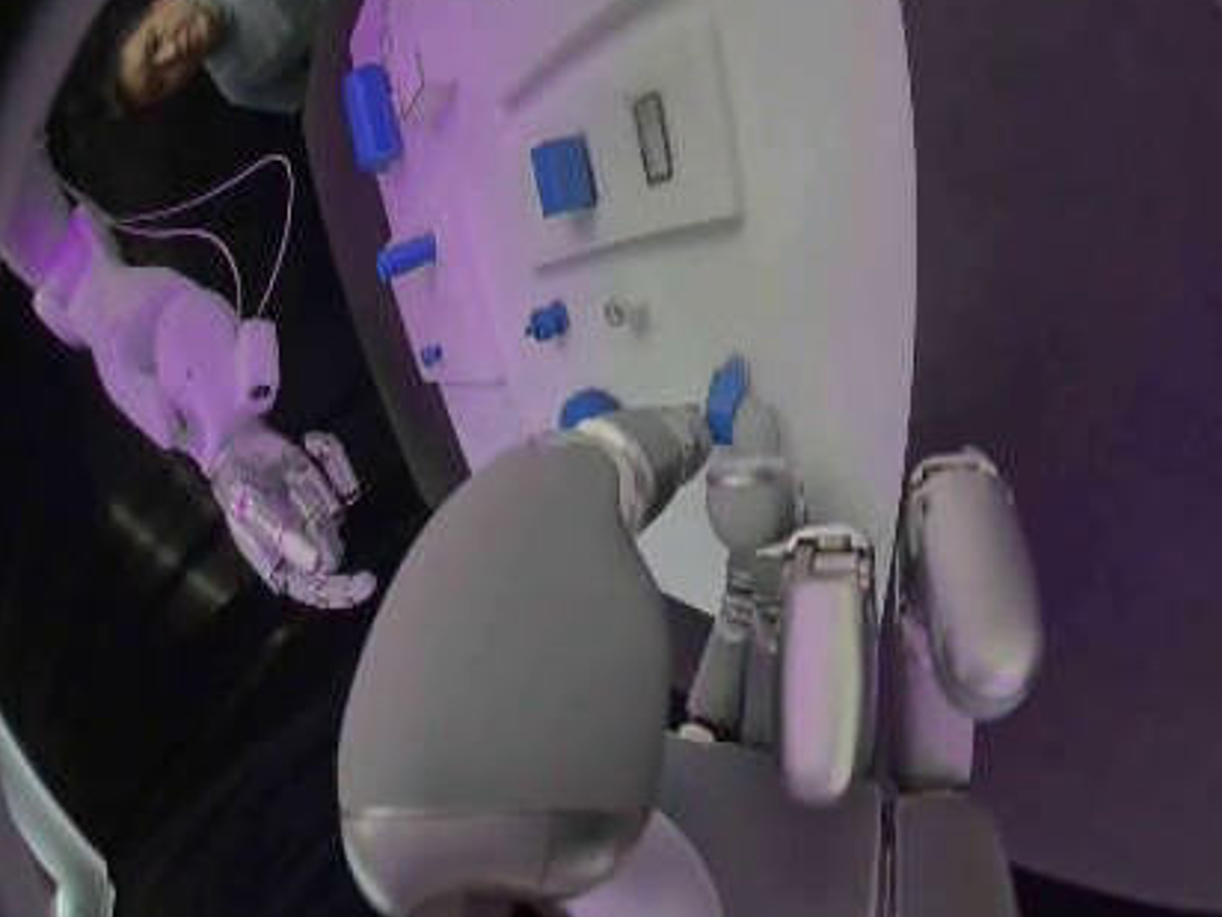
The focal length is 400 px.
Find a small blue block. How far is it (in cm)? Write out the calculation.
Pixel: (565, 179)
Edges: (555, 139), (571, 212)
Size in the image = √((571 − 555)² + (212 − 139)²) = 75 px
Actual size ≈ 2.3 cm
Distance from the camera = focal length × actual size / size in the image = 400 × 2.3 / 75 = 12.3 cm
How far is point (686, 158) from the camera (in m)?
0.108
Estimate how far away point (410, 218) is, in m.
0.237
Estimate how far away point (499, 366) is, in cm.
24.2
